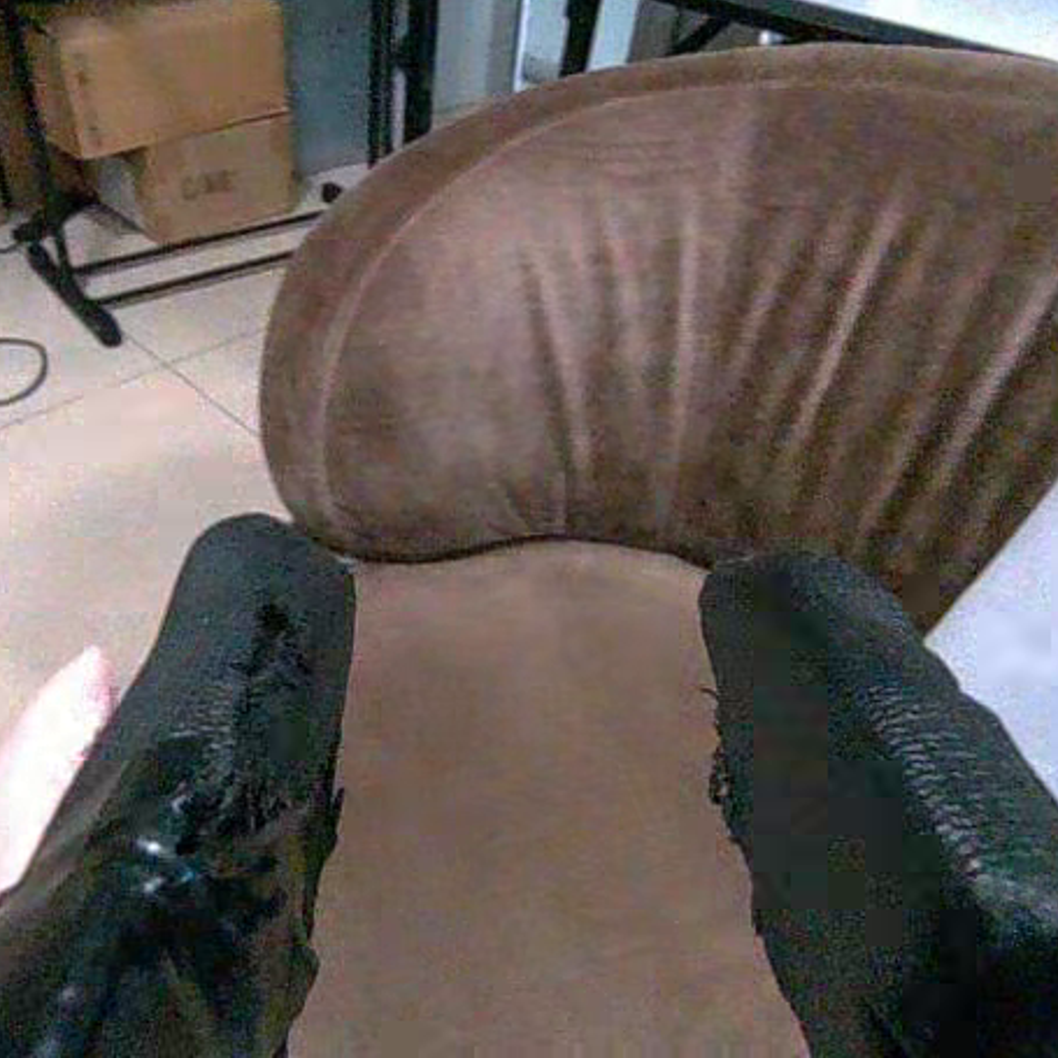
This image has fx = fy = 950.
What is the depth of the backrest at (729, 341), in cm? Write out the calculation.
True size ≈ 37.7 cm
Opposite edges: (702, 564), (765, 50)
Size in pixels = √((765 - 702)² + (564 - 50)²) = 518 px
Distance = focal length · true size / size in pixels = 950 · 37.7 / 518 = 69.1 cm
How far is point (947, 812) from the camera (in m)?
0.061
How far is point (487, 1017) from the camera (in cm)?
44.9
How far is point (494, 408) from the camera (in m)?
0.672
